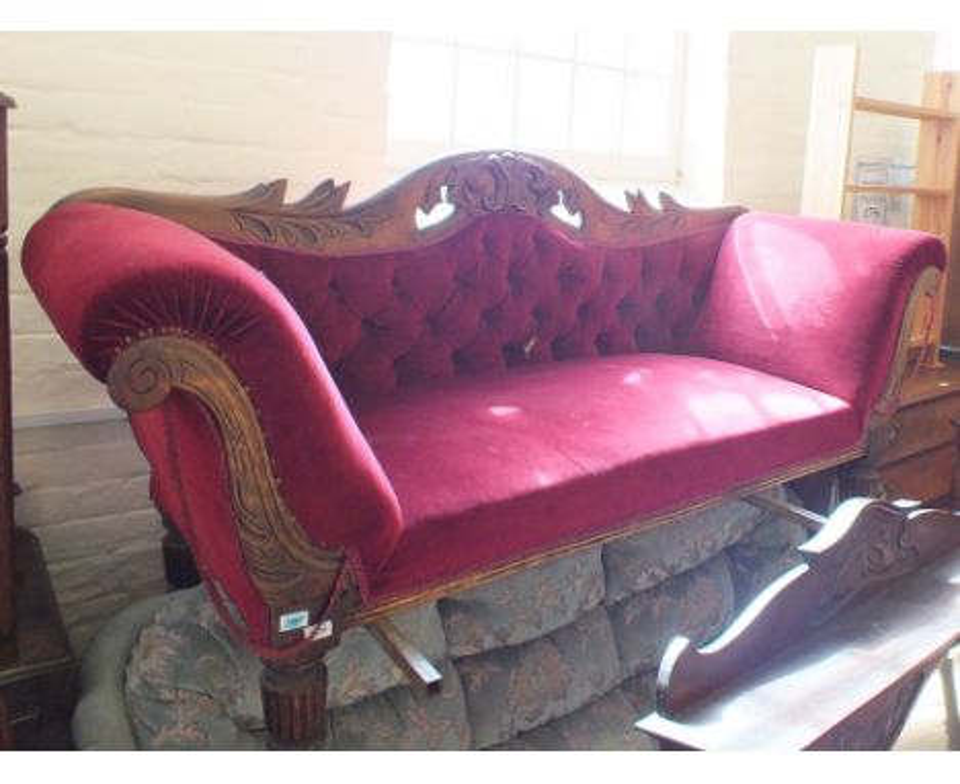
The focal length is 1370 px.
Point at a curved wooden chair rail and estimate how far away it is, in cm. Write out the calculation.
Pixel: (421, 200)
Opposite edges: (64, 200), (741, 212)
Size in pixels = √((741 − 64)² + (212 − 200)²) = 677 px
True size ≈ 174.0 cm
Distance from the camera = focal length × true size ÷ size in pixels = 1370 × 174.0 ÷ 677 = 352.1 cm
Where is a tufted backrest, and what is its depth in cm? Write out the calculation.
Pixel: (489, 302)
Opposite edges: (300, 315), (706, 286)
Size in pixels = √((706 − 300)² + (315 − 286)²) = 407 px
True size ≈ 109.9 cm
Distance from the camera = focal length × true size ÷ size in pixels = 1370 × 109.9 ÷ 407 = 369.9 cm
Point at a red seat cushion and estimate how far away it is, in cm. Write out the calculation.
Pixel: (579, 452)
Opposite edges: (394, 489), (846, 403)
Size in pixels = √((846 − 394)² + (489 − 403)²) = 460 px
True size ≈ 107.3 cm
Distance from the camera = focal length × true size ÷ size in pixels = 1370 × 107.3 ÷ 460 = 319.6 cm
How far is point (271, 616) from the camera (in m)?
2.626
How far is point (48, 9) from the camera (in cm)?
312.7
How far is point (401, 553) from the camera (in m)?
2.777
